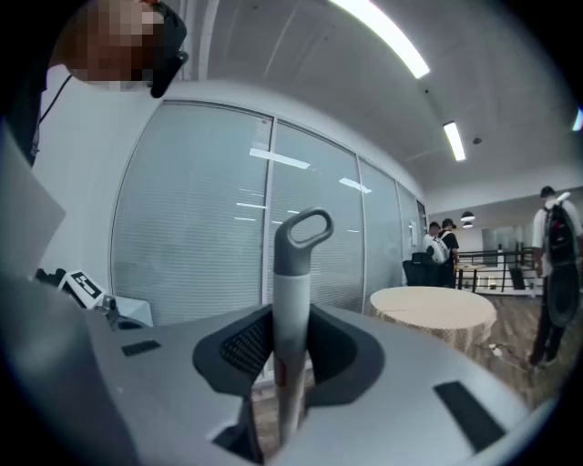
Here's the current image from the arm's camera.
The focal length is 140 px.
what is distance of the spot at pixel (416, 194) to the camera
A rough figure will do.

291 cm

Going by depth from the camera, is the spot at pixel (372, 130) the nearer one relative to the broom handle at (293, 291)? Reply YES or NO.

NO

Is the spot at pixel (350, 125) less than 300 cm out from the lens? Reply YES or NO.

YES

